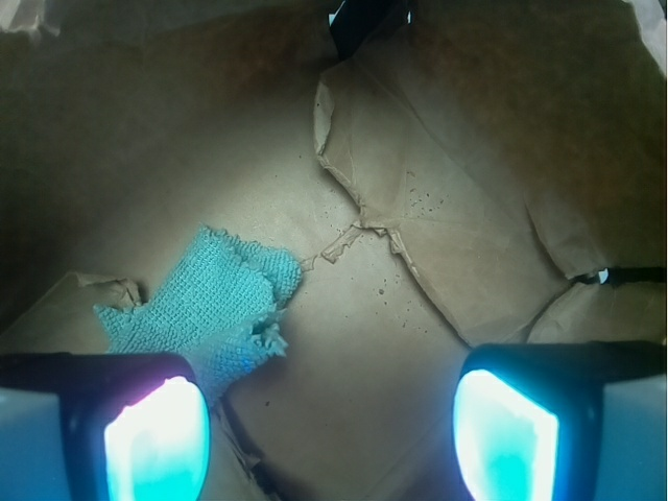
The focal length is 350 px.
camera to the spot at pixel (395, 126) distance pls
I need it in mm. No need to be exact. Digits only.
171
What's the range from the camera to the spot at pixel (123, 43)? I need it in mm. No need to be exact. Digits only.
110
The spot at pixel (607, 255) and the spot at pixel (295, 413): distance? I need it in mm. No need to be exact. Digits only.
153
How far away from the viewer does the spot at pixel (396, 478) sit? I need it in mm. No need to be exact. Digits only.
138
